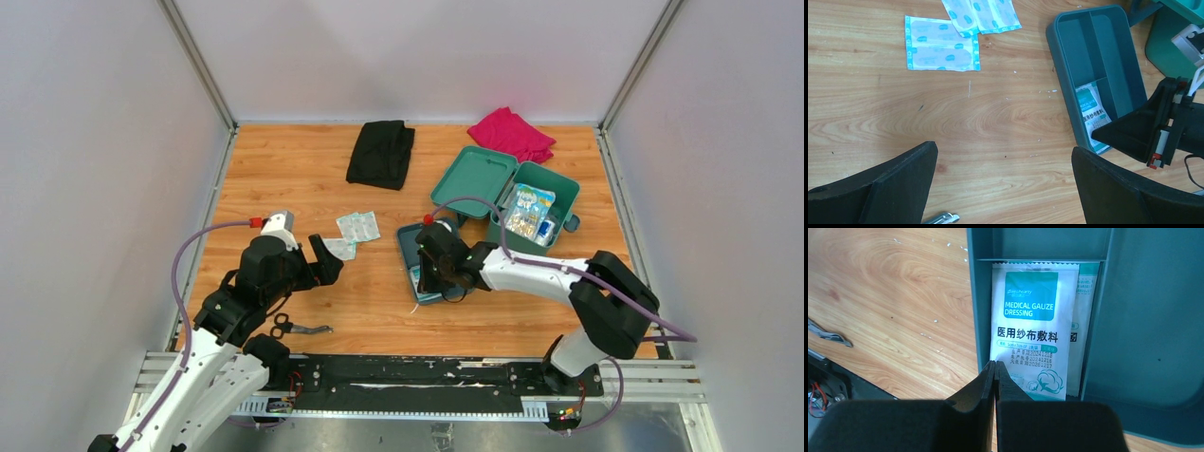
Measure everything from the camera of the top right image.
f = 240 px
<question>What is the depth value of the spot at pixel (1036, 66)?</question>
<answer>34.6 centimeters from the camera.</answer>
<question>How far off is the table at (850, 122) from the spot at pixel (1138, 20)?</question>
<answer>Close to 43.3 centimeters.</answer>
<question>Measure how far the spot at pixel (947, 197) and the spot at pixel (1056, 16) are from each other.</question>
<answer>It's about 30.5 centimeters.</answer>
